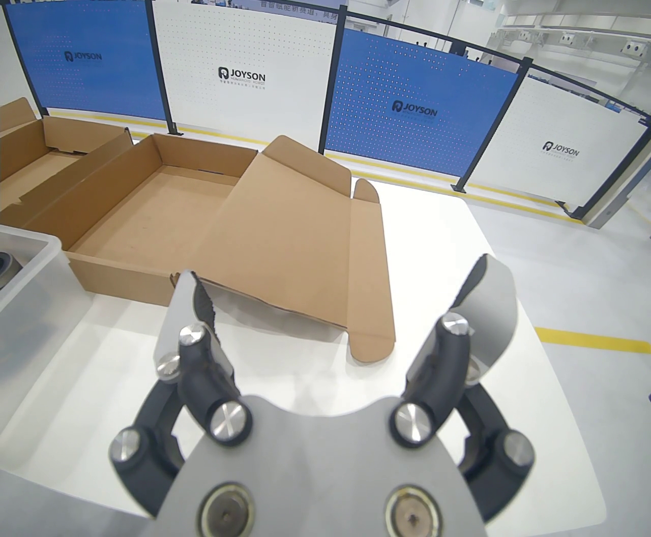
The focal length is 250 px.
Quick one: depth of the point at (431,268)? -> about 0.413 meters
Out of the point at (439,279) and the white table at (432,229), which is closer in? -> the point at (439,279)
What distance separates the point at (426,174) from the camera? -> about 2.455 meters
the point at (531,439) vs the point at (570,363), which is further away -> the point at (570,363)
i need the depth for the point at (186,334) -> about 0.081 meters
Can you tell how far the point at (443,160) is from the camera? -> about 2.317 meters
